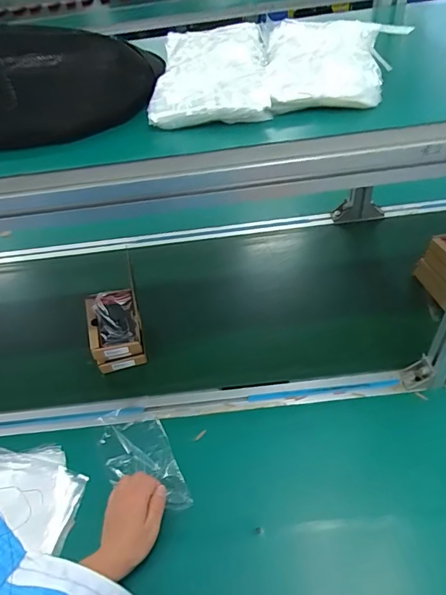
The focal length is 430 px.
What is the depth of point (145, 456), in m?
0.631
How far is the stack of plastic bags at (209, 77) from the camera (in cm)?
47.0
